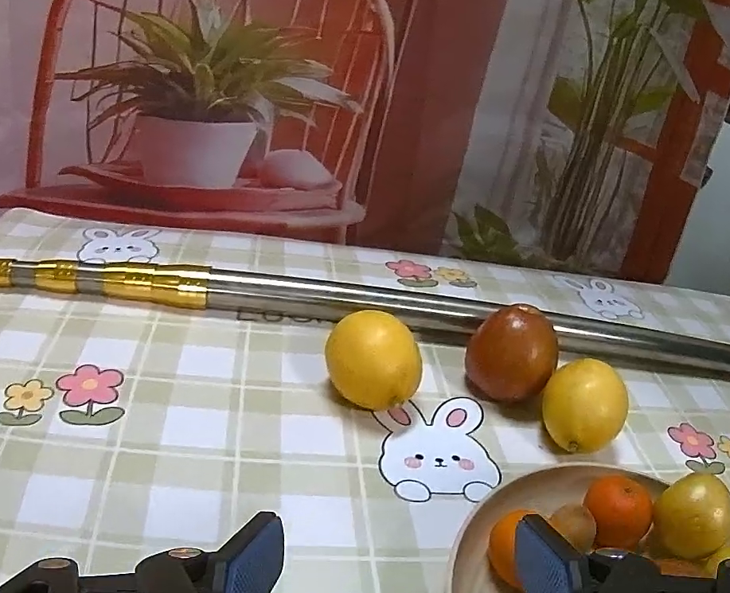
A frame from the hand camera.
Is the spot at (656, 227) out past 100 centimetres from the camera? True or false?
false
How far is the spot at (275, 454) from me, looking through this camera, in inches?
Somewhere near 11.7 inches.
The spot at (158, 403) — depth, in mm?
Depth: 317 millimetres.
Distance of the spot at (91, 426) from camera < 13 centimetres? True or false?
false
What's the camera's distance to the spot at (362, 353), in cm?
Roughly 32.6 centimetres from the viewpoint.
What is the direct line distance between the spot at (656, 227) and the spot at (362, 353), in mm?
That's roughly 655 millimetres.
